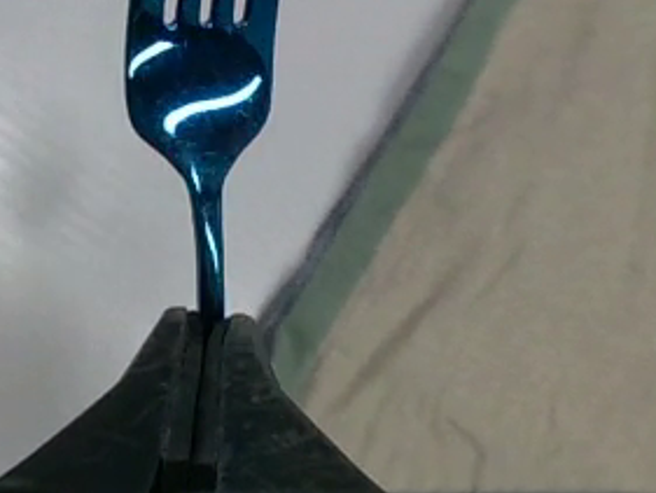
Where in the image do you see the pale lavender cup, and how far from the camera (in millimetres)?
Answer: Not visible.
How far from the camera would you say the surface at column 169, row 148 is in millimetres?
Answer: 136
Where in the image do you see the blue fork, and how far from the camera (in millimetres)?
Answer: column 208, row 73, 136 mm
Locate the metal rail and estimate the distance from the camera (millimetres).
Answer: Not found.
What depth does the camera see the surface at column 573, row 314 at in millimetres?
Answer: 331
